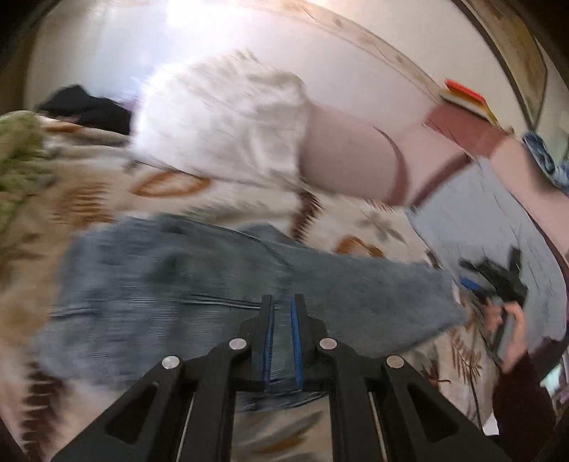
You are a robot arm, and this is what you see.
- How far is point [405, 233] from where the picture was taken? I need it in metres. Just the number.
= 0.549
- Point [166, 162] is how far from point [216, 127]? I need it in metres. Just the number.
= 0.115
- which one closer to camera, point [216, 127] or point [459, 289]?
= point [216, 127]
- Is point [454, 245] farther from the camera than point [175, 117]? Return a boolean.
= True
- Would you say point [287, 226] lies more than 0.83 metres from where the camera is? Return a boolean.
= False
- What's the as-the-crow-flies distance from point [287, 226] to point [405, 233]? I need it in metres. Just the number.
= 0.389
